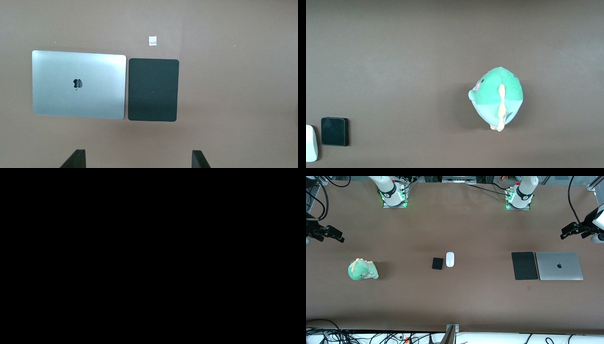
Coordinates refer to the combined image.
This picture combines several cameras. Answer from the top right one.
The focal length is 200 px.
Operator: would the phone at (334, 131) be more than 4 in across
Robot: no
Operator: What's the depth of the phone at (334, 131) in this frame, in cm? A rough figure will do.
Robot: ~58 cm
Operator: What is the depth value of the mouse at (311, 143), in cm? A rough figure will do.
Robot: ~58 cm
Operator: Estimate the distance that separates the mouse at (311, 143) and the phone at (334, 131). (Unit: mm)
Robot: ~73 mm
